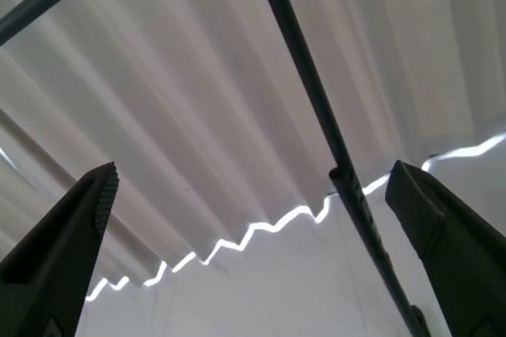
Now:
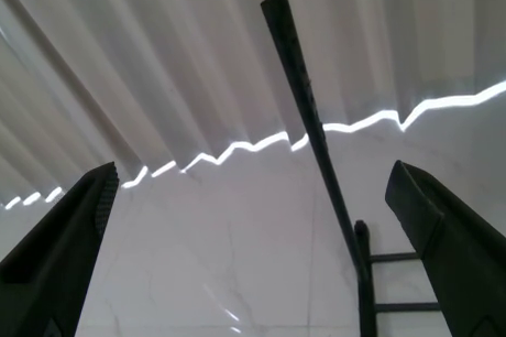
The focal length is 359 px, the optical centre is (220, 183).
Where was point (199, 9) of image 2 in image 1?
[205, 114]
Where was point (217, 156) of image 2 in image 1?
[238, 242]
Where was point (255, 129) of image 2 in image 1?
[272, 207]
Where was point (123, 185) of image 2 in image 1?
[145, 283]
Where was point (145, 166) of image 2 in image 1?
[164, 262]
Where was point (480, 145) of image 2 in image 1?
[503, 201]
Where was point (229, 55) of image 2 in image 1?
[238, 148]
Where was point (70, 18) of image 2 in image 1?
[76, 141]
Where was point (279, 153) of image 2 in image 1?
[303, 230]
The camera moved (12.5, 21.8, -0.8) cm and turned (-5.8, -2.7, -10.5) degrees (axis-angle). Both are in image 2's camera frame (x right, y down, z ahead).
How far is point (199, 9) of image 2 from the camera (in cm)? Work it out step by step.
In image 1: (205, 114)
Lens distortion: small
Without the rotation = (205, 114) rotated by (5.8, 2.7, 10.5) degrees = (238, 76)
Disparity in y = 76 - 9 = 67 px
Pixels from centre = 76 - 183 = -107 px
Depth = (focal length · move down - pixels from centre · move ahead) / disparity = (359 · 21.8 - (-107) · (-0.8)) / 67 = (7826.2 - 85.6) / 67 = 7740.6 / 67 = 115.5 cm
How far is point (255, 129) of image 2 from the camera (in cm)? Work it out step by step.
In image 1: (272, 207)
Lens distortion: small
Without the rotation = (272, 207) rotated by (5.8, 2.7, 10.5) degrees = (287, 182)
Disparity in y = 182 - 129 = 53 px
Pixels from centre = 182 - 183 = -1 px
Depth = (focal length · move down - pixels from centre · move ahead) / disparity = (359 · 21.8 - (-1) · (-0.8)) / 53 = (7826.2 - 0.8) / 53 = 7825.4 / 53 = 147.6 cm
